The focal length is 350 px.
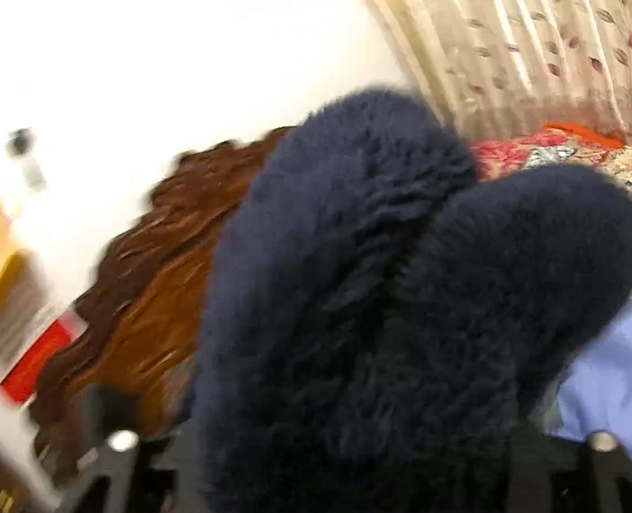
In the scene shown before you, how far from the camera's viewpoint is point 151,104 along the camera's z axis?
0.817m

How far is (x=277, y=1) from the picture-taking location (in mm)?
948

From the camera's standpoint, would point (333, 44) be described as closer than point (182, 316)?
No

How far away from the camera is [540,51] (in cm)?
77.0

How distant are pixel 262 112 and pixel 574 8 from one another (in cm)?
99.1

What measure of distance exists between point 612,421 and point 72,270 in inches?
45.49

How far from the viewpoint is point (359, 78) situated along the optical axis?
3.709 ft

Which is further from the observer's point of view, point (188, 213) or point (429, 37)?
point (429, 37)

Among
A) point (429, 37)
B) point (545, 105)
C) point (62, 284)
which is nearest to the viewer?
point (62, 284)

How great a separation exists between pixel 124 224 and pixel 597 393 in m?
1.055

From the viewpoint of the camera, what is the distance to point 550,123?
874mm

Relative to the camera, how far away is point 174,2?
788 mm

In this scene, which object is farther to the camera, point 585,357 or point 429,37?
point 429,37

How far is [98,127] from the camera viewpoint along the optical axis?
29.61 inches

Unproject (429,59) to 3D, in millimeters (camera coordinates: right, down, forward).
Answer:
(412, -765, 1130)

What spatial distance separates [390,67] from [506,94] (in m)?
0.464

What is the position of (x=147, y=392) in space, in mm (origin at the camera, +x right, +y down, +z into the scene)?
(-468, 359, 813)

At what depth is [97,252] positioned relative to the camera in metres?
0.789

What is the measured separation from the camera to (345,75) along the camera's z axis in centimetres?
110.1

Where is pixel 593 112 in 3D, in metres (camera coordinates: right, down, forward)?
(0.829, -0.462, 0.744)

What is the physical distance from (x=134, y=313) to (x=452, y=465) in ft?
2.974

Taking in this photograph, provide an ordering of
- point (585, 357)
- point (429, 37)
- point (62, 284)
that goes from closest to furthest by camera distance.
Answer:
point (585, 357), point (62, 284), point (429, 37)

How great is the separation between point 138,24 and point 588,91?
1.354 m
